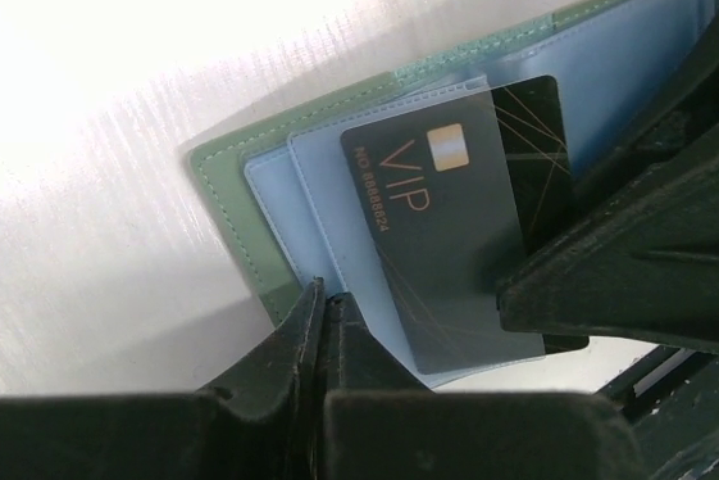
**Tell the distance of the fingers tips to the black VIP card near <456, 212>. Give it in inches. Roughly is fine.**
2in

